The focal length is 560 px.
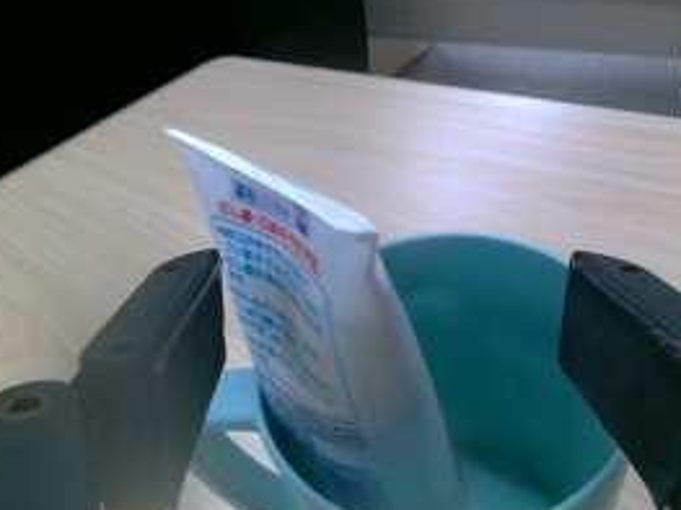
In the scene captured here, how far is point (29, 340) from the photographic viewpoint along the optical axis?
31.6cm

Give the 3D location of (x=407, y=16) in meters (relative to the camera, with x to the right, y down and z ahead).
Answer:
(0.181, -0.642, 1.509)

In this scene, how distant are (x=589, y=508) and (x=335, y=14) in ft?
3.984

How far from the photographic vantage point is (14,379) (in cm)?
29.5

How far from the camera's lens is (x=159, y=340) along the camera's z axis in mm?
72

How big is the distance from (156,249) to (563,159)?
0.855ft

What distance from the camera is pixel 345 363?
0.343 feet

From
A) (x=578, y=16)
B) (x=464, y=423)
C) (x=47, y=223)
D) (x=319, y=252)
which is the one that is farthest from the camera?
(x=578, y=16)

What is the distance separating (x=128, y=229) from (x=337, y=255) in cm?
32.8

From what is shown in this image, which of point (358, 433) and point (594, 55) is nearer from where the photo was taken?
point (358, 433)

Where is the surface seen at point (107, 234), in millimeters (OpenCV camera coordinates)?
(-159, -14, 384)

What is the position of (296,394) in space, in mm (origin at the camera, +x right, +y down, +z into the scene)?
(-9, 29, 118)

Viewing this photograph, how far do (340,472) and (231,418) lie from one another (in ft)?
0.092

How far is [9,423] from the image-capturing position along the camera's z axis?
0.199 feet

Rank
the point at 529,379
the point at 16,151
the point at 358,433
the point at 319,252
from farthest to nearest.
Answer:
the point at 16,151 → the point at 529,379 → the point at 358,433 → the point at 319,252

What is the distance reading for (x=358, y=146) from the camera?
16.07 inches

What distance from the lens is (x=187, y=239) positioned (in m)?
0.360

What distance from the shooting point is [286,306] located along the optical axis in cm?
10.7

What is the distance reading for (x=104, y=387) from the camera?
6.7 centimetres

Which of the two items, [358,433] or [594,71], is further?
[594,71]

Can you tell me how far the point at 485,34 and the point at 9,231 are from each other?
1285 mm

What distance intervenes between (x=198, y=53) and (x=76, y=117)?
23.6cm

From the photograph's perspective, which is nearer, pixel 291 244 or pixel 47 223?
pixel 291 244
